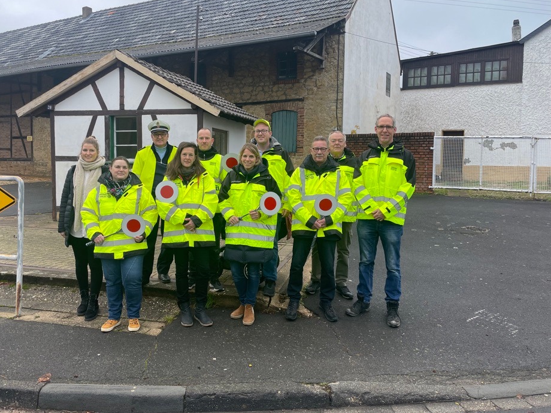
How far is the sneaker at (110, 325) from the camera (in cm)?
393.9
